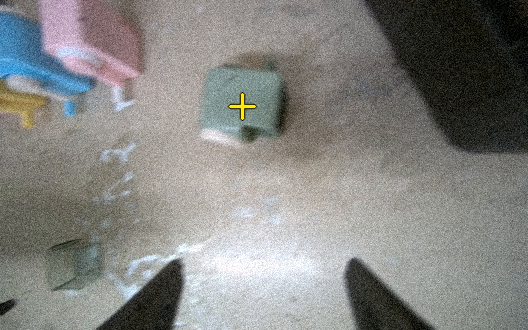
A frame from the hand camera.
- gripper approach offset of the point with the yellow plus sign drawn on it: 10.9 cm
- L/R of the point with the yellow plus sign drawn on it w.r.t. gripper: left
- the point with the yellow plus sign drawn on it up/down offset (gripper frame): 5.7 cm up
